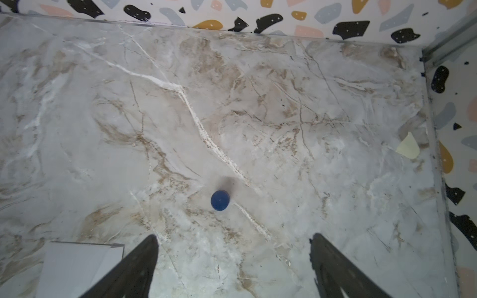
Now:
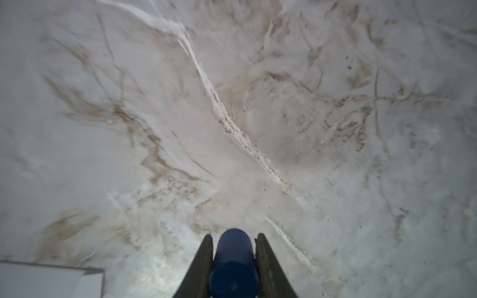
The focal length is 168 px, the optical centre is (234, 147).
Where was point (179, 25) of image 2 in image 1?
[179, 86]
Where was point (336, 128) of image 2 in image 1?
[277, 142]
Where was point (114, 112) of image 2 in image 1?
[137, 139]
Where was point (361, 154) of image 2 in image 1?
[295, 158]
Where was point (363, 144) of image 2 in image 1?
[295, 151]
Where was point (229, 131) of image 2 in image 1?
[210, 147]
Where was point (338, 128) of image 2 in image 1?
[279, 142]
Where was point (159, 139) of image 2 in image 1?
[164, 154]
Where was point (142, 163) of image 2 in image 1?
[153, 170]
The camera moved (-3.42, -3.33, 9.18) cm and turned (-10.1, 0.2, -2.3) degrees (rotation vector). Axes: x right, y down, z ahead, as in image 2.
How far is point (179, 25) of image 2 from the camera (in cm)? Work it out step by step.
In image 1: (179, 86)
Lens distortion: small, but non-square pixels can throw off triangulation
Depth ≈ 17.4 cm
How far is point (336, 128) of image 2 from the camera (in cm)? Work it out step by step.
In image 1: (277, 142)
Lens distortion: small
Without the rotation = (277, 142) rotated by (10.1, -0.2, 2.3) degrees = (278, 114)
Disparity in x = 278 - 336 = -58 px
Pixels from centre = 278 - 234 = 44 px
Depth = (focal length × move right - pixels from centre × move ahead) / disparity = (168 × (-3.42) - 44 × 9.18) / (-58) = (-574.56 - 403.92) / (-58) = -978.48 / (-58) = 16.9 cm
